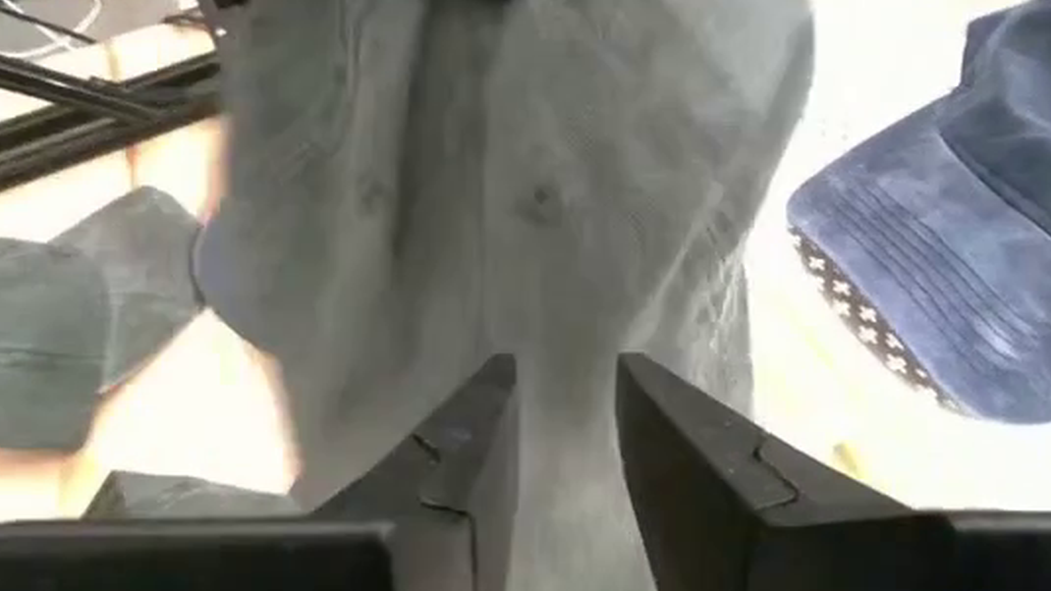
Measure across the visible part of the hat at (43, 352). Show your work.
Actual size ≈ 14.5 cm
Edges: (14, 240), (69, 449)
Size in the image = √((69 - 14)² + (449 - 240)²) = 216 px
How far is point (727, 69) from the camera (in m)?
0.143
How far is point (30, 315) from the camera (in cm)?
39.4
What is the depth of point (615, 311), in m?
0.147
